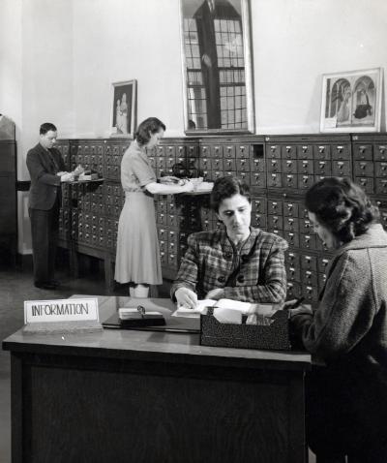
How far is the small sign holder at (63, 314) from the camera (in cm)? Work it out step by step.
Edge pixels: (23, 317), (98, 312)
True size ≈ 31.2 cm
Apparent size = sqrt((98 - 23)^2 + (317 - 312)^2) = 75 px
Focal length ≈ 690 px
Depth = focal length * true size / apparent size = 690 * 31.2 / 75 = 287.0 cm
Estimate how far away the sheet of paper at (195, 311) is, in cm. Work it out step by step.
Edge pixels: (171, 315), (216, 301)
True size ≈ 21.4 cm
Apparent size = sqrt((216 - 171)^2 + (315 - 301)^2) = 47 px
Depth = focal length * true size / apparent size = 690 * 21.4 / 47 = 314.2 cm
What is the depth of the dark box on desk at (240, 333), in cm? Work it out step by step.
Edge pixels: (200, 330), (289, 330)
True size ≈ 33.2 cm
Apparent size = 289 - 200 = 89 px
Depth = focal length * true size / apparent size = 690 * 33.2 / 89 = 257.4 cm
